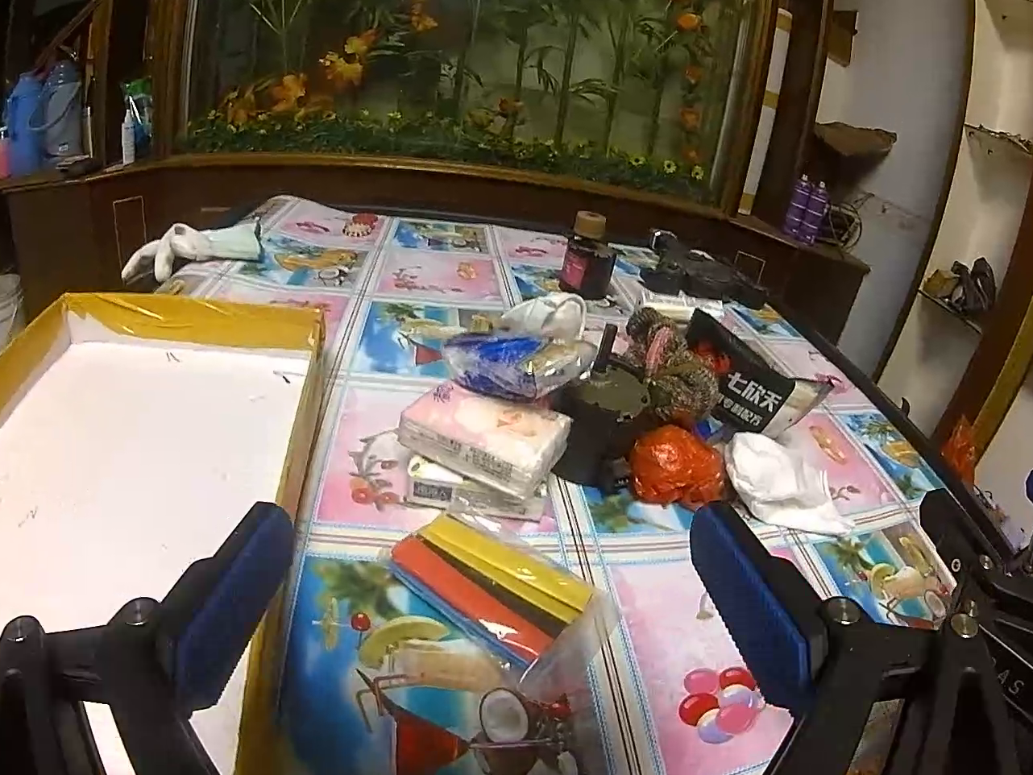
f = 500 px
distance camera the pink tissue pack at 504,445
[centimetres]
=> 22.7 cm
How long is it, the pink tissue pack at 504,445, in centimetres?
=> 7.8 cm
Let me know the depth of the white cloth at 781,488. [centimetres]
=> 26.1 cm
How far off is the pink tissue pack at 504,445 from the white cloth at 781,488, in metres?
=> 0.180 m
